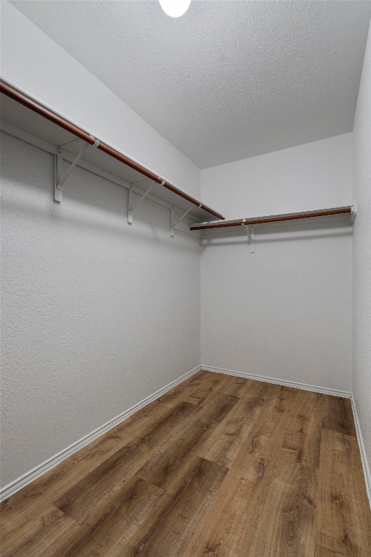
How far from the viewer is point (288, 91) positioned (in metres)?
1.85

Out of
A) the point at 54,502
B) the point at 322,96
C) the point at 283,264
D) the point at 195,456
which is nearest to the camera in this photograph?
the point at 54,502

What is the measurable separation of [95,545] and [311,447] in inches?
52.6

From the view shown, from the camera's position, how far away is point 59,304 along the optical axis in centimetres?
152

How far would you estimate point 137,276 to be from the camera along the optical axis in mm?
2125

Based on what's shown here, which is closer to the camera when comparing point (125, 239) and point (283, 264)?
point (125, 239)

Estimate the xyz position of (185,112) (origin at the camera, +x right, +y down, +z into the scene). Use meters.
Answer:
(0.00, -1.36, 2.09)

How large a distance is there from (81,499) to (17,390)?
0.62 metres

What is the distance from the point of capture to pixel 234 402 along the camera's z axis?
2.24 meters

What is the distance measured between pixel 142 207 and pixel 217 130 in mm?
1008

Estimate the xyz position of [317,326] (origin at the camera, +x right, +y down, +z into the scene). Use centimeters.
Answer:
(129, 47, 248)

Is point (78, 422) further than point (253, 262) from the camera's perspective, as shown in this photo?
No

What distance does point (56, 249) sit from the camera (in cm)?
151

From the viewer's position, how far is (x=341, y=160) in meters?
2.38

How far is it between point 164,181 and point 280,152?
155 cm

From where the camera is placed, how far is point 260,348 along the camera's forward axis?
2758mm

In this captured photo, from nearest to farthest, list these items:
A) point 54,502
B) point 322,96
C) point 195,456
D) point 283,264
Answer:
point 54,502, point 195,456, point 322,96, point 283,264

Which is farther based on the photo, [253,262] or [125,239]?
[253,262]

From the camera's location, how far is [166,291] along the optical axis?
2490 mm

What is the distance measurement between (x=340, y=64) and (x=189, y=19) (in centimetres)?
101

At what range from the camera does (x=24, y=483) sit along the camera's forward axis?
1319mm

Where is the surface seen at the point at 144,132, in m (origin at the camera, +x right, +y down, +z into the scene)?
(-0.35, -1.26, 2.18)

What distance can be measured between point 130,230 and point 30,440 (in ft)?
4.91
